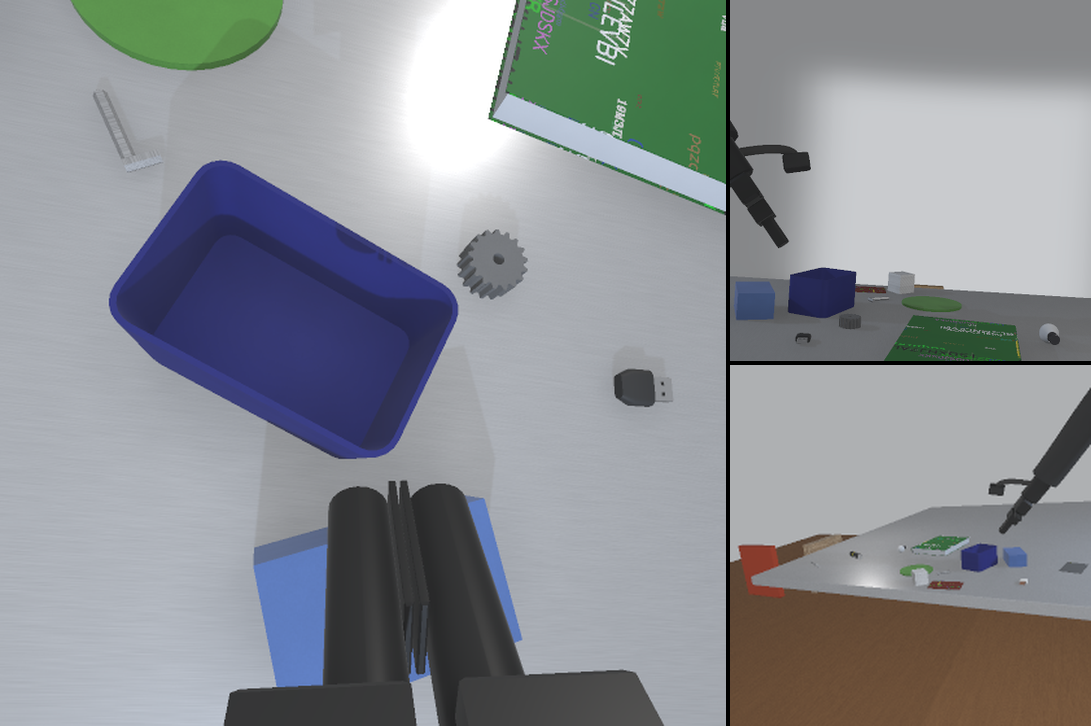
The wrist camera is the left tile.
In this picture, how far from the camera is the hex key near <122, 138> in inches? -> 8.3 in or so.
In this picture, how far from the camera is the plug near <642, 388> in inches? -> 9.3 in or so.
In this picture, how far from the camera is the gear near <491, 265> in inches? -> 8.9 in or so.
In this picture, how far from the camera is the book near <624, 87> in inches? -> 10.2 in or so.
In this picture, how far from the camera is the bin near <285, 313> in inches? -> 8.4 in or so.
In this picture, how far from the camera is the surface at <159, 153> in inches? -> 8.4 in or so.
